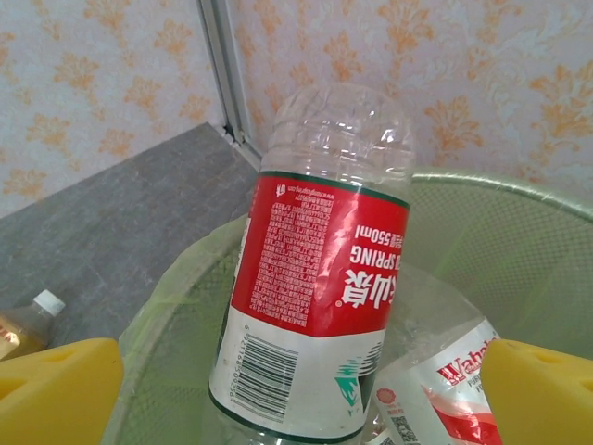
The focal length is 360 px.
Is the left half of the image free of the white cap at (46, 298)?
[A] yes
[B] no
B
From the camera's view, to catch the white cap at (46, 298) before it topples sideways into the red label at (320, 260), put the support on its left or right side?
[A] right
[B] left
A
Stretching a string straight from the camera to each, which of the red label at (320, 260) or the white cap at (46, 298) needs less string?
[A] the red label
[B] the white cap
A
